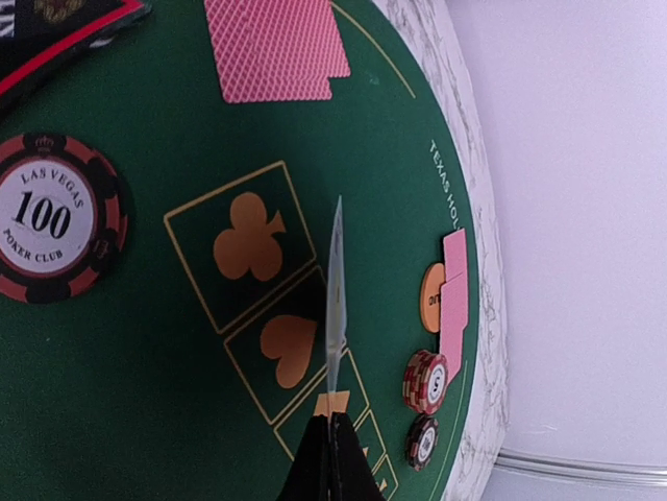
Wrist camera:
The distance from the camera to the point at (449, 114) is 0.296 metres.
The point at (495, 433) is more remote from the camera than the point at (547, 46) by 0.170 metres.
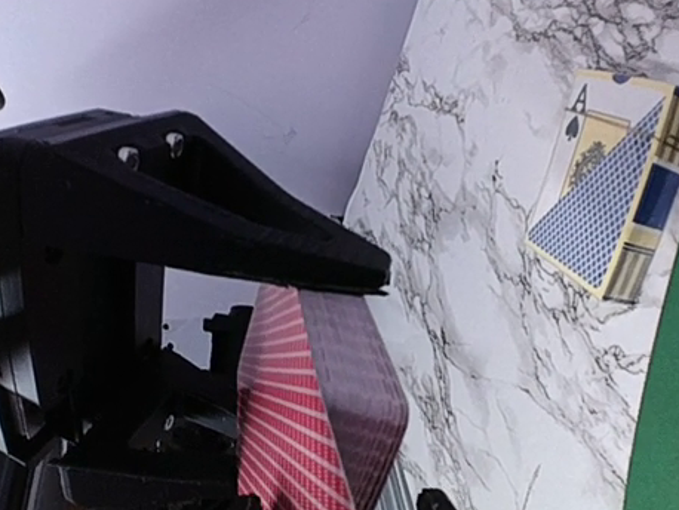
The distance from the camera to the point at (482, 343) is 0.297 metres.
